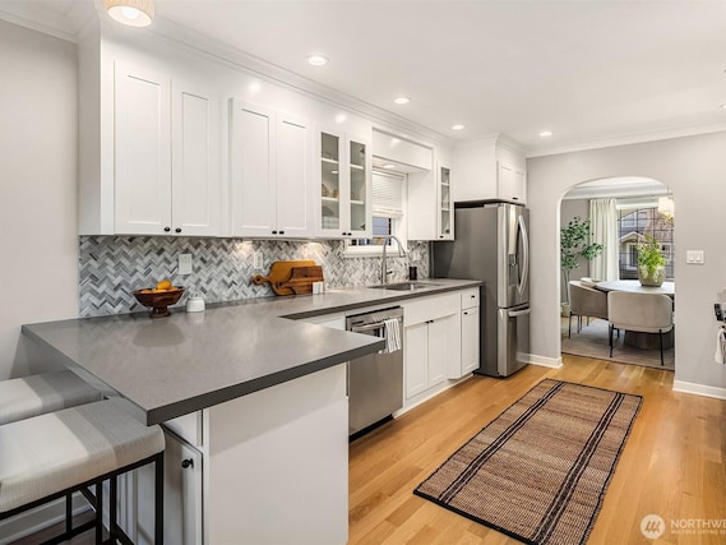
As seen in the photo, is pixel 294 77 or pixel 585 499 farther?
pixel 294 77

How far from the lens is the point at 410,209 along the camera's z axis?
4334 mm

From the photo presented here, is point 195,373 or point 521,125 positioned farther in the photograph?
point 521,125

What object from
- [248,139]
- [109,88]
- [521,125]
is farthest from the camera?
[521,125]

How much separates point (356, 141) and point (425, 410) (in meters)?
2.16

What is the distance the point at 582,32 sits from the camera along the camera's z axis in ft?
7.43

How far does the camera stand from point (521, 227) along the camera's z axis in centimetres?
446

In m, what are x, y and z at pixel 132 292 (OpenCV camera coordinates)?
(-1.25, 0.11, 2.30)

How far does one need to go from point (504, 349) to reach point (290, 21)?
3414 millimetres

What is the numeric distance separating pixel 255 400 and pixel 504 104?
3.02 m

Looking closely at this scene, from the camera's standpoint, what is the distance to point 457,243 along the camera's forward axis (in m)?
4.54

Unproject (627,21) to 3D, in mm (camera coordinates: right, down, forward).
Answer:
(1294, -1234, 2156)

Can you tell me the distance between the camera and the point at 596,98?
3.28 m

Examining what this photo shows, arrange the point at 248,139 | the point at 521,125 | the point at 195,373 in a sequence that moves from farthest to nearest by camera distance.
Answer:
the point at 521,125 > the point at 248,139 > the point at 195,373

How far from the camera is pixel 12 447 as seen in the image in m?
1.18

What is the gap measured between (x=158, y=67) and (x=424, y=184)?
8.84 feet

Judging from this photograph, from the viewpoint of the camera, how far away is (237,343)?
1.63 metres

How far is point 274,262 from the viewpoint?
3036mm

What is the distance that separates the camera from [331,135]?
10.1ft

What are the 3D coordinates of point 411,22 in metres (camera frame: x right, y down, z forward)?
(0.24, -1.24, 2.15)

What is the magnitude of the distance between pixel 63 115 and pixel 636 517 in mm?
3406

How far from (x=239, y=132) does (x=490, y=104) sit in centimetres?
200
